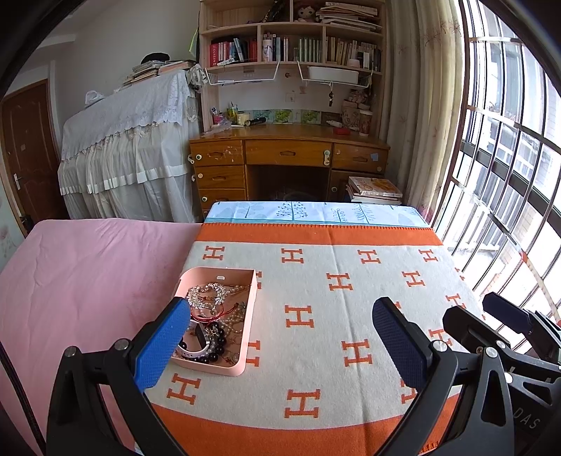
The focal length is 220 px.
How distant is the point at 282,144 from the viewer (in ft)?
3.638

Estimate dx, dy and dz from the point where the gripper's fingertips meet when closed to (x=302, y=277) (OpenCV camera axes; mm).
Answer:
(46, 41, 282)

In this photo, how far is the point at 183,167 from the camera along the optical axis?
124.5 centimetres

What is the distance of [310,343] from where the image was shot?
30.5cm

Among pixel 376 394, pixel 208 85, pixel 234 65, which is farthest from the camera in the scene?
pixel 208 85

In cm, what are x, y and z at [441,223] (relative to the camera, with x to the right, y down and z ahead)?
(90.6, -7.9, 95.8)

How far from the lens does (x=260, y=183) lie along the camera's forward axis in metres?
1.483

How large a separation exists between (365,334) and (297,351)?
0.377ft

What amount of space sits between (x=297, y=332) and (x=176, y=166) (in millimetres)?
1252

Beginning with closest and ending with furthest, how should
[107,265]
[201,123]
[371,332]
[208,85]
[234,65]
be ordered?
[371,332] → [107,265] → [234,65] → [208,85] → [201,123]

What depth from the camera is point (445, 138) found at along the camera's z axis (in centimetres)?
57.3

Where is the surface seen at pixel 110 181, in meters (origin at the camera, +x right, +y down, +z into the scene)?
(-1.182, -0.397, 1.136)

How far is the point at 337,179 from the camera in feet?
3.928

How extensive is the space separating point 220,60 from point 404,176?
1396mm

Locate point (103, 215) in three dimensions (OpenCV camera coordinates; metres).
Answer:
(-1.395, -0.176, 1.292)

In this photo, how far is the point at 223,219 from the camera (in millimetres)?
573

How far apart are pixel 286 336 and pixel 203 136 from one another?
4.020 ft

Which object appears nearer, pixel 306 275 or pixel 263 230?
pixel 306 275

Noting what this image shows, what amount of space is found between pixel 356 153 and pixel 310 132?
0.308m

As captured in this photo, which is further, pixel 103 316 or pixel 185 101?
pixel 185 101

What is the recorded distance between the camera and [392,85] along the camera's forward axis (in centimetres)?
94.8

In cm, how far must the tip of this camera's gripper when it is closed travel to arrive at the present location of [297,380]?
21.3

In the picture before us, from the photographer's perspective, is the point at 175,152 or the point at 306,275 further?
the point at 175,152

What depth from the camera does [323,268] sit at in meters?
0.431

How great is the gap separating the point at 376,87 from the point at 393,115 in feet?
1.088

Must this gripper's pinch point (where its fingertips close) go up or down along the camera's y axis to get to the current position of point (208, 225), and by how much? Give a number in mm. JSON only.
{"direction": "up", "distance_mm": 69}

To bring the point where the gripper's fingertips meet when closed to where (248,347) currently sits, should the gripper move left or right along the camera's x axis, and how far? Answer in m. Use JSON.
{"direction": "left", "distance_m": 0.048}
